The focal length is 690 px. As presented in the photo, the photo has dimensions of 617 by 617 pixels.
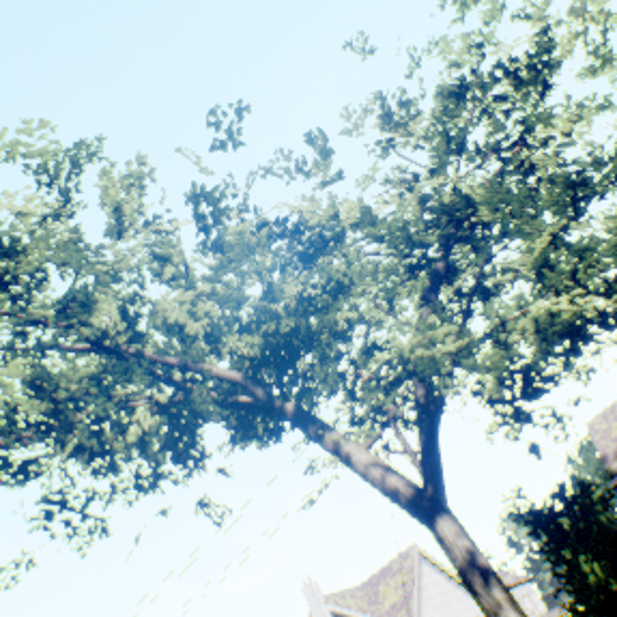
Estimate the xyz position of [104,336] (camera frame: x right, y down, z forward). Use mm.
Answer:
(-3085, 309, 10321)

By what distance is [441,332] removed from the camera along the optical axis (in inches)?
356

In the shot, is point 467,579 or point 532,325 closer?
point 532,325

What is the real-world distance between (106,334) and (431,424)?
5.31 m

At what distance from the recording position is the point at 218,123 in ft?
34.3

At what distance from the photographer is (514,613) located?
29.8 feet

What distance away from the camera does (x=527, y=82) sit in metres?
11.8

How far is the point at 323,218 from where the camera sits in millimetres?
11008

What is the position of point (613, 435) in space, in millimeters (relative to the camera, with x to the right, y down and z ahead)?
(18746, 7236, 45512)

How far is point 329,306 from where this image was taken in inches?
551

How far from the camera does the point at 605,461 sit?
44491 millimetres

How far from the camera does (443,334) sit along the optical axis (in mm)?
9095

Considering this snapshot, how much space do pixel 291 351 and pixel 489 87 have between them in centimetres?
624

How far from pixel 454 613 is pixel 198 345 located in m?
42.6

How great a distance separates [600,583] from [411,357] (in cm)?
909

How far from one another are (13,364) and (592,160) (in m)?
8.38

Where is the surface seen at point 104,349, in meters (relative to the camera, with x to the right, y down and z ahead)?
(-2.90, 0.47, 9.75)

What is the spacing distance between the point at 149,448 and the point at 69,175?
4.04m

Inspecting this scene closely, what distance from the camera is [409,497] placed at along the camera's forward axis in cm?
1013
